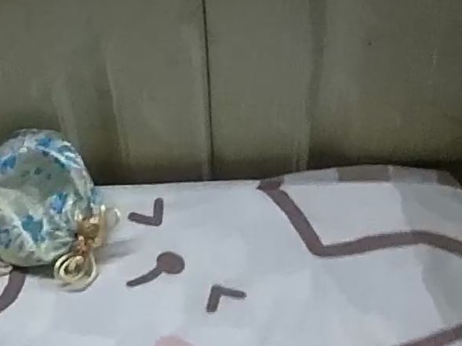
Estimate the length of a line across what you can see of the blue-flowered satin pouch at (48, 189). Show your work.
Real span ≈ 8.5 cm
Edge pixels: (19, 266), (67, 141)
Span in the image = √((67 − 19)² + (266 − 141)²) = 134 px
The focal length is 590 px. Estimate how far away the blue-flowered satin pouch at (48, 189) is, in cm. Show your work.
Distance = focal length × real span / span in the image = 590 × 8.5 / 134 = 37.4 cm
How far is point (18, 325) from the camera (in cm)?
33.9
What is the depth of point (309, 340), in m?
0.309
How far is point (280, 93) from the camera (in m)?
0.368
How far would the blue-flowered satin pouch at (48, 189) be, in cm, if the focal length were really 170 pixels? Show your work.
Distance = focal length × real span / span in the image = 170 × 8.5 / 134 = 10.8 cm
